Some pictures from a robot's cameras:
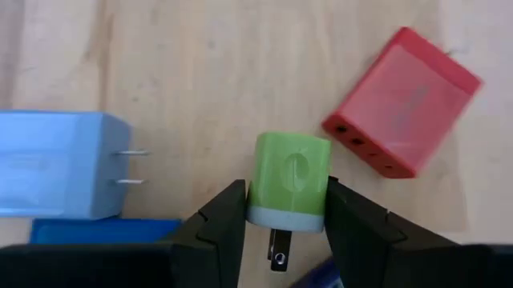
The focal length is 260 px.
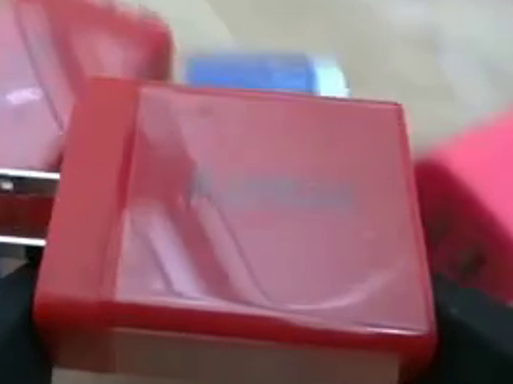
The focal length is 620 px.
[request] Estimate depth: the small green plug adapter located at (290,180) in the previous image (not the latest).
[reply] 93mm.
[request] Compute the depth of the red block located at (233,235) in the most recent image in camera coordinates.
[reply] 89mm.
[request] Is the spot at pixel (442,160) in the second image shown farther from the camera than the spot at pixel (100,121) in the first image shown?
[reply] Yes.
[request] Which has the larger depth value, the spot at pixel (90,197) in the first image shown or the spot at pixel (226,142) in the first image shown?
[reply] The spot at pixel (226,142) in the first image shown.
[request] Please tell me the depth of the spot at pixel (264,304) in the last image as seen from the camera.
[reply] 84mm.
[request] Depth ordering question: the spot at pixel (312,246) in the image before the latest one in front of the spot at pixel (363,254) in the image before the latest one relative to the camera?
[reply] No.
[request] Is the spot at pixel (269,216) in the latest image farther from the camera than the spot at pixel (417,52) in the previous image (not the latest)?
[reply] No.
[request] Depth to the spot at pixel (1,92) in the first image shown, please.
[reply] 134mm.
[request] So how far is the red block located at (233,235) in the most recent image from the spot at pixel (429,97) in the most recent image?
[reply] 116mm.
